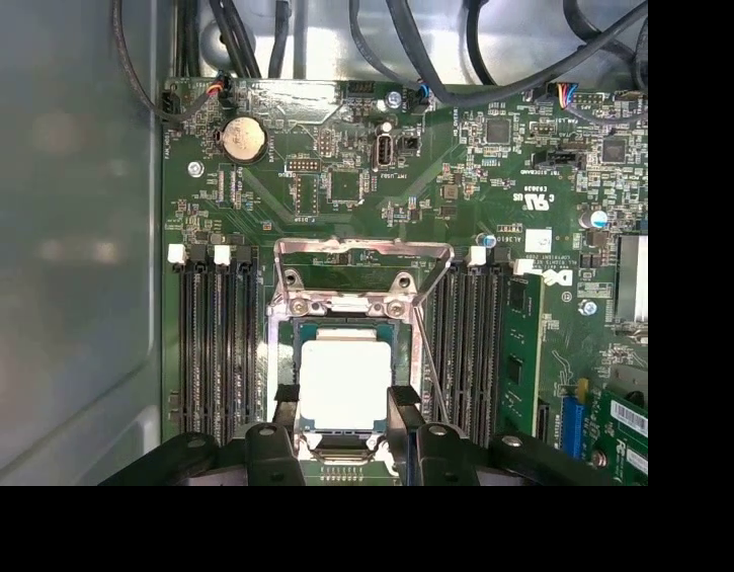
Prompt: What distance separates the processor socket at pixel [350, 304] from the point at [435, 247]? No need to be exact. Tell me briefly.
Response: About 5cm, straight-line.

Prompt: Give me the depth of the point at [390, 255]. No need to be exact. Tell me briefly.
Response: 20cm from the camera.

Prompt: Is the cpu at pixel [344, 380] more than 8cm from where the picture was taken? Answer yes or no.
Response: Yes.

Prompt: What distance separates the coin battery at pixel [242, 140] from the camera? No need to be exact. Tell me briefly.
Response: Estimated at 19cm.

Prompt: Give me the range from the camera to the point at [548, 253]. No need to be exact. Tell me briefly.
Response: About 20cm from the camera.

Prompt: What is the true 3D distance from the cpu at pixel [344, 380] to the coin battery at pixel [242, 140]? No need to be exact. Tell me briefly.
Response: Roughly 12cm.

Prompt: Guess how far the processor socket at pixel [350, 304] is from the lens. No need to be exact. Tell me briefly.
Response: Depth: 19cm.

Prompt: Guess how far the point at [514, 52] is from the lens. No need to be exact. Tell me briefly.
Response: That's 21cm.

